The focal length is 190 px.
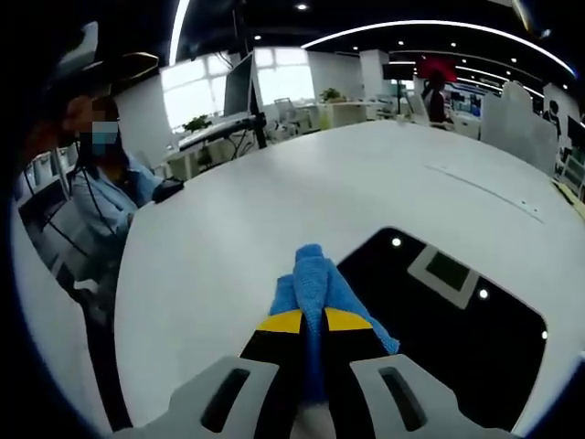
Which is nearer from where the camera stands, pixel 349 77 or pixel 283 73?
pixel 283 73

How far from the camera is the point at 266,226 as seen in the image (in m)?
0.234

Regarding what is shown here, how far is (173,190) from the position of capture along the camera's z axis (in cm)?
41.0

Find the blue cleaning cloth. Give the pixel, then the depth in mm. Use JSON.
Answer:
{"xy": [316, 280], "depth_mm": 123}

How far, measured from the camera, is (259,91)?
3.908 m

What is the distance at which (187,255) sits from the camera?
0.210 m

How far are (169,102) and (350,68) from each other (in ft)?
17.717

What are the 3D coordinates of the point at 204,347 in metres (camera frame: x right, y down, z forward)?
(-0.079, 0.097, 0.116)

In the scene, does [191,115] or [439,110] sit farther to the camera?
[191,115]

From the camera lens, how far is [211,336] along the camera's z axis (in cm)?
12.4

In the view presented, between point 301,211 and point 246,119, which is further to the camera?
point 246,119

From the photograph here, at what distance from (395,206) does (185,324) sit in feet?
0.885

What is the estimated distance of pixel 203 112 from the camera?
3430mm

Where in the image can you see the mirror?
(457,320)

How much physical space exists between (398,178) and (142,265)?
42.5 centimetres

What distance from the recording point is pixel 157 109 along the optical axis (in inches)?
107.67

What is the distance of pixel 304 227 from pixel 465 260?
18.2cm

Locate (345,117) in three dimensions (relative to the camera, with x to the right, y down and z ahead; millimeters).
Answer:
(811, -2123, 3365)

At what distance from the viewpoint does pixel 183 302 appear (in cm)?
15.3
